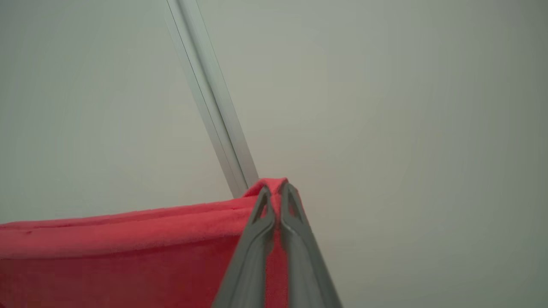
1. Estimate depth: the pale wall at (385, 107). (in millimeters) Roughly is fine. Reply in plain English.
Maybe 353 millimeters.
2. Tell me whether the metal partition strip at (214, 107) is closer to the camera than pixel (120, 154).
yes
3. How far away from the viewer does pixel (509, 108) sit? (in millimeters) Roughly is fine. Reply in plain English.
The depth is 309 millimeters.
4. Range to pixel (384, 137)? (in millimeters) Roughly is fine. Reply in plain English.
Estimated at 362 millimeters.
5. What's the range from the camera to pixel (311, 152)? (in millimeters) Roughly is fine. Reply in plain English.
That's 397 millimeters.
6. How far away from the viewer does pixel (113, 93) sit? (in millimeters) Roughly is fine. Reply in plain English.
I'd say 467 millimeters.
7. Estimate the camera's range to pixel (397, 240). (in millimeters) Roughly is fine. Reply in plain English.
Pixel (397, 240) sits about 389 millimeters away.
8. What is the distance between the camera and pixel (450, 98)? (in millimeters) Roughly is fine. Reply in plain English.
Roughly 327 millimeters from the viewpoint.
